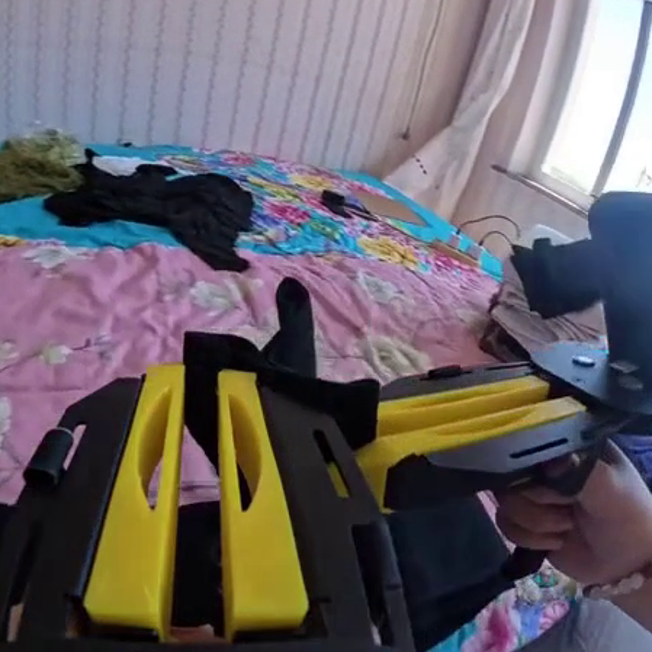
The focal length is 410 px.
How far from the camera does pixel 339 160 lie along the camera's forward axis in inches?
92.70

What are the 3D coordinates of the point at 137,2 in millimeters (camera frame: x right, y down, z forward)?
(-732, -1515, 1409)

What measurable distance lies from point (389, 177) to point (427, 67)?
71.7 cm

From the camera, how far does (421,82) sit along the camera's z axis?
7.269 feet

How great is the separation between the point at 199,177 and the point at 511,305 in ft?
3.33

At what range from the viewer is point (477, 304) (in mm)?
1236

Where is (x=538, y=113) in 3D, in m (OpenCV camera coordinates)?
(1.292, -1.213, 2.122)

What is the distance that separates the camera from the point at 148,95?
1703mm

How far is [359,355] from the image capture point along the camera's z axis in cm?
82.3

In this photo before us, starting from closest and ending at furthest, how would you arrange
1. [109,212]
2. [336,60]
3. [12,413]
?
[12,413] < [109,212] < [336,60]

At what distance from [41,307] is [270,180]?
1285 millimetres

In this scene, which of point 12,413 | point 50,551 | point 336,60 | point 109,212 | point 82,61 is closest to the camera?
point 50,551

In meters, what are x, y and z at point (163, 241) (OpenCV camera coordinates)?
(-0.391, -0.215, 0.943)

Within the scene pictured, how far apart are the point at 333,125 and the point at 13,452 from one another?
2279mm

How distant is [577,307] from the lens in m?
0.85

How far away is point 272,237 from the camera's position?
1200 millimetres

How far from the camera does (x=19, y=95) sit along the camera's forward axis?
1.39m

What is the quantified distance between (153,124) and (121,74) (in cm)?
30.0

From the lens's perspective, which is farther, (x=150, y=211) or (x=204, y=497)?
(x=150, y=211)

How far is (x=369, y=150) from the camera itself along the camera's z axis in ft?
7.83

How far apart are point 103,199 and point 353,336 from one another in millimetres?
776

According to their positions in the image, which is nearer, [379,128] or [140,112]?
[140,112]
